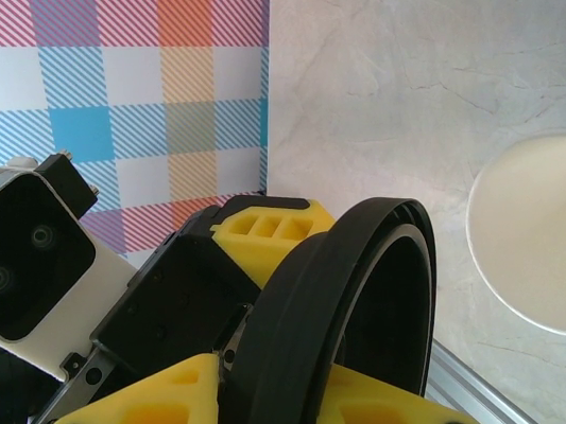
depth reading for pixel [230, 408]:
67 millimetres
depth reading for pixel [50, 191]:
132 millimetres
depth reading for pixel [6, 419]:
176 millimetres
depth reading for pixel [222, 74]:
706 millimetres
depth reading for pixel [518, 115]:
308 millimetres
